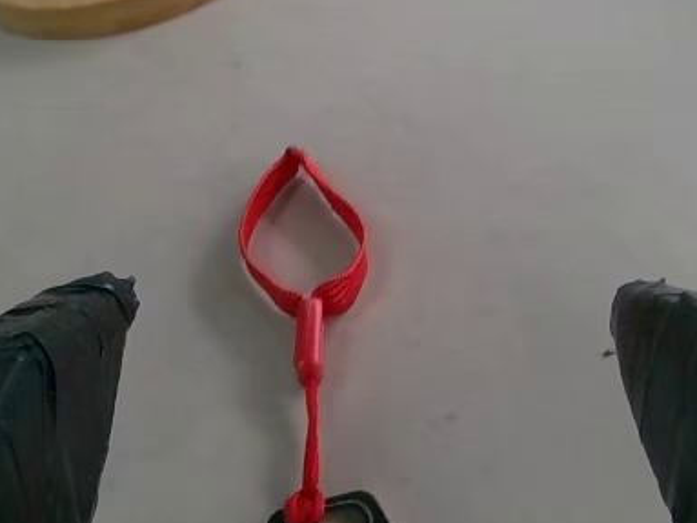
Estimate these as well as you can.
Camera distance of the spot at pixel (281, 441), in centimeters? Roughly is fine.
Maybe 16 centimeters.
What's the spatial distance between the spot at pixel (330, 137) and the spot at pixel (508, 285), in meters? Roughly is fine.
My estimate is 0.07 meters.
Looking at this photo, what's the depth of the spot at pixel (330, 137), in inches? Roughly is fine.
I'd estimate 9 inches.
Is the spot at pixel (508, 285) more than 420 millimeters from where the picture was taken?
Nope
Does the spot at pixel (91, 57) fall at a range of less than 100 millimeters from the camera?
Nope
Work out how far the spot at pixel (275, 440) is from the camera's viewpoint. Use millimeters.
160 millimeters or so.
